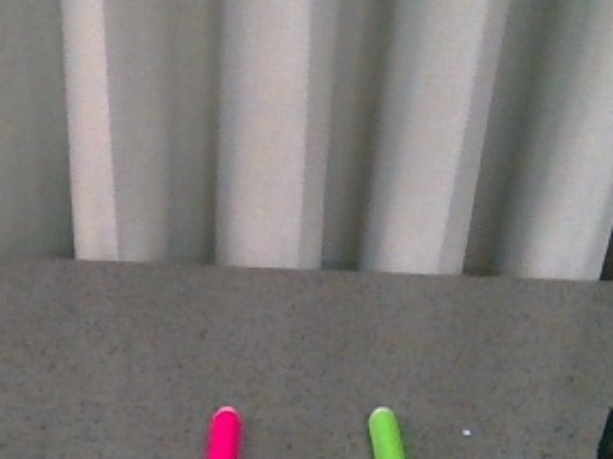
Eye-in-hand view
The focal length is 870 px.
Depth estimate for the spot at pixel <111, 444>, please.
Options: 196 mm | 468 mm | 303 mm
468 mm
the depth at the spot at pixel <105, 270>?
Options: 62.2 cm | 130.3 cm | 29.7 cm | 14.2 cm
62.2 cm
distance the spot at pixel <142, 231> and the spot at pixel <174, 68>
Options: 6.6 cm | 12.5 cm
12.5 cm
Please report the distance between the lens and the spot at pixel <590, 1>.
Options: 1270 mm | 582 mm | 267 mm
582 mm
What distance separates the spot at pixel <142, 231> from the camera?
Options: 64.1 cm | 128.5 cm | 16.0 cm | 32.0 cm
64.1 cm
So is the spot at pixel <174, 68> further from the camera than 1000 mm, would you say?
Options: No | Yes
No
